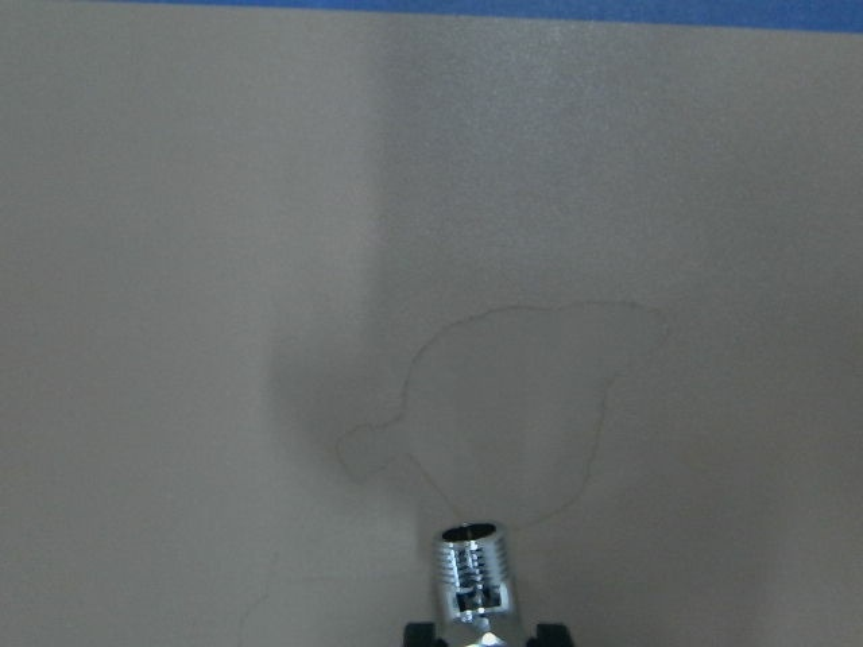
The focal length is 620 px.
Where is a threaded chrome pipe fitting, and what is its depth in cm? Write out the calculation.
Position in the image: (475, 576)
Edge pixels: (438, 586), (512, 583)
Apparent size = √((512 - 438)² + (586 - 583)²) = 74 px
Actual size ≈ 1.9 cm
Depth = focal length × actual size / apparent size = 620 × 1.9 / 74 = 15.9 cm
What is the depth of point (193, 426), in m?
0.204
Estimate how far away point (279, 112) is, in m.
0.200
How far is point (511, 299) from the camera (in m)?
0.193
